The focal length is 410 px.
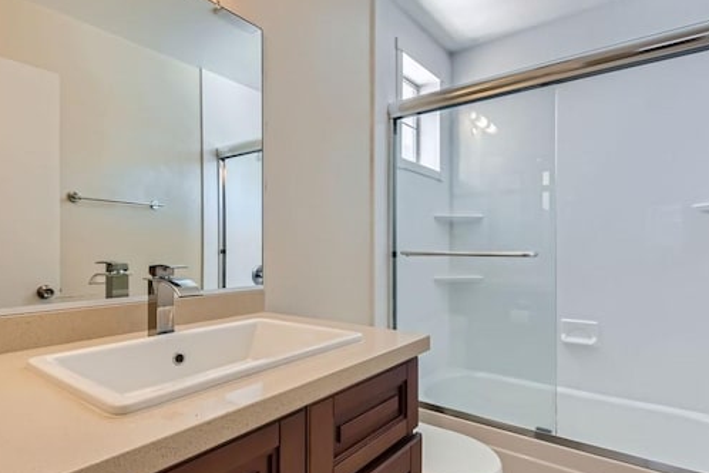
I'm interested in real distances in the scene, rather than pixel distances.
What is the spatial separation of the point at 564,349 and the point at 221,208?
6.96ft

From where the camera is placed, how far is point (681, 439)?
192 cm

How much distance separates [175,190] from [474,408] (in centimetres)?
182

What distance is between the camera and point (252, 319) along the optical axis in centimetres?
119

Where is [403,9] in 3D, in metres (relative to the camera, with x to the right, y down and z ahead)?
(0.27, -1.22, 2.26)

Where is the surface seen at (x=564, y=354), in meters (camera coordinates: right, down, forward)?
(1.24, 0.69, 2.39)

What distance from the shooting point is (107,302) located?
3.31ft

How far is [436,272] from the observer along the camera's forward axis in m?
2.51

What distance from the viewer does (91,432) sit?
477mm

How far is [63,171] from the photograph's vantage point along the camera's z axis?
984mm

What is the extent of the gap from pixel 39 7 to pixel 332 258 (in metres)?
1.20

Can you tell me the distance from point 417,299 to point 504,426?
2.68ft

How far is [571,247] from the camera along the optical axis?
8.00 ft

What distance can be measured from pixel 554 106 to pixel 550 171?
0.36 meters

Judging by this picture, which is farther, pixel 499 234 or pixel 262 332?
pixel 499 234

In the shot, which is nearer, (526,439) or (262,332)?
(262,332)

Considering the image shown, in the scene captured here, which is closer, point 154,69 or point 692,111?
point 154,69

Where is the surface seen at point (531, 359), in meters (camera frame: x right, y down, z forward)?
(0.99, 0.69, 2.25)

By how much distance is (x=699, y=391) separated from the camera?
6.66ft

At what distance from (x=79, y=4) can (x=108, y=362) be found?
0.87 meters

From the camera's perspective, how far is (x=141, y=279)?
3.56 feet

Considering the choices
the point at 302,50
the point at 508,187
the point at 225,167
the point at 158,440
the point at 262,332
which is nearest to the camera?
the point at 158,440

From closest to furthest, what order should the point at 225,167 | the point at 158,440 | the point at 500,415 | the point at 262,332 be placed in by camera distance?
the point at 158,440
the point at 262,332
the point at 225,167
the point at 500,415
